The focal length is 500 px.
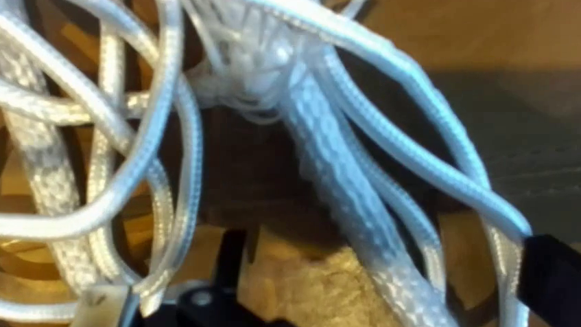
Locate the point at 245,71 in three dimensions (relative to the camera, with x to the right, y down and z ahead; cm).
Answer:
(-1.2, -2.4, 13.3)

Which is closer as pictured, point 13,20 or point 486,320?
point 13,20

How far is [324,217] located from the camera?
0.151 metres

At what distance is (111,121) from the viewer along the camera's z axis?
0.449 feet

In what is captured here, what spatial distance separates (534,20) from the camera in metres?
0.134

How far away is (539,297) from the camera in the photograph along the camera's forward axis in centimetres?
14.5

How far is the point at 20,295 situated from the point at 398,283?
119 millimetres

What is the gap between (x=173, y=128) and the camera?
0.147 meters

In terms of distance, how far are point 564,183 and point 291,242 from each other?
0.270 feet

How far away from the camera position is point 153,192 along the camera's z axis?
0.144m

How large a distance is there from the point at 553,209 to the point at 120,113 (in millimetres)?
128

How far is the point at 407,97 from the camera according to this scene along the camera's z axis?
144 mm

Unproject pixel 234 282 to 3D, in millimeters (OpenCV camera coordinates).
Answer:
(-14, 30, 125)

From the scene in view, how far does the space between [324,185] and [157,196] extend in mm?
48

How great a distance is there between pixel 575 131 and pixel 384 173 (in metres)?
0.055

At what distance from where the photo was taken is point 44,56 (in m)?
0.134

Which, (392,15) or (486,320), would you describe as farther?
(486,320)

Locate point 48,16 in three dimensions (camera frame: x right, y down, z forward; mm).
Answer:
(-67, -40, 142)

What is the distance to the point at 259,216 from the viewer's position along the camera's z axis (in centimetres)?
15.2

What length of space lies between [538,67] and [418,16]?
36 millimetres
